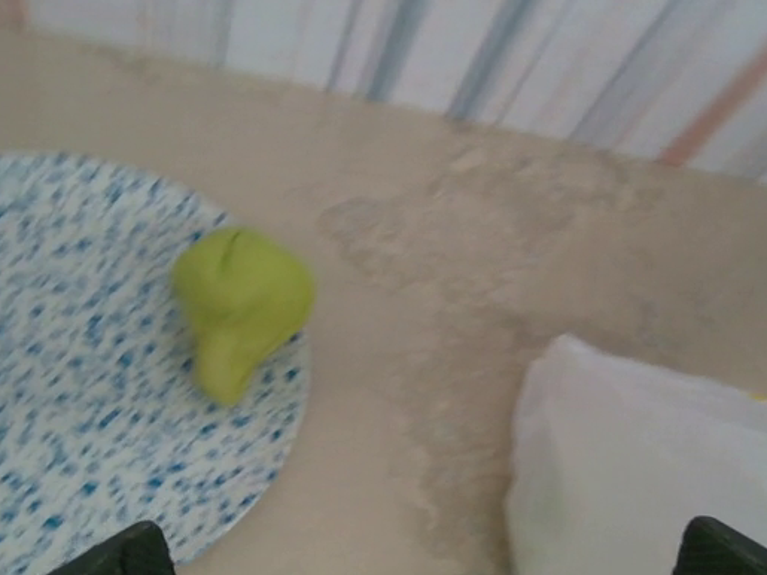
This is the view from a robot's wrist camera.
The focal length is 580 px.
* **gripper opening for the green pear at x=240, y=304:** 3 inches.
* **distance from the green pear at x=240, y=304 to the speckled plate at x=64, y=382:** 4 inches.
